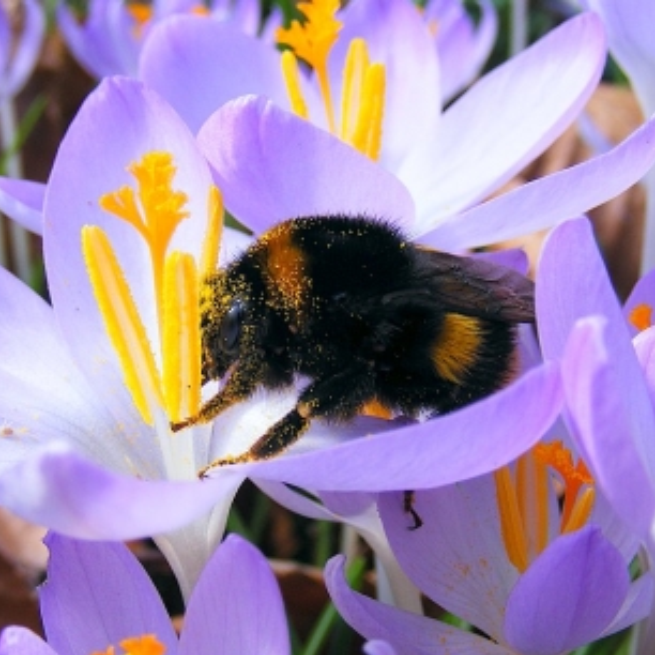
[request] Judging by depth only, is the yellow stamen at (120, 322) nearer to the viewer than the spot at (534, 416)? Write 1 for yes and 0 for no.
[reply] 0
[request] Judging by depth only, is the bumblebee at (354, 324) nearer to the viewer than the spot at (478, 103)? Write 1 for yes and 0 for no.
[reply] 1
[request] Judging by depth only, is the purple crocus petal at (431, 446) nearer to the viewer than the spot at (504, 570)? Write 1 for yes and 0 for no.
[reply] 1
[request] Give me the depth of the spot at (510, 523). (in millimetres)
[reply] about 122 mm
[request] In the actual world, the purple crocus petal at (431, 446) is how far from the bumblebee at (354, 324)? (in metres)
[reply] about 0.018 m
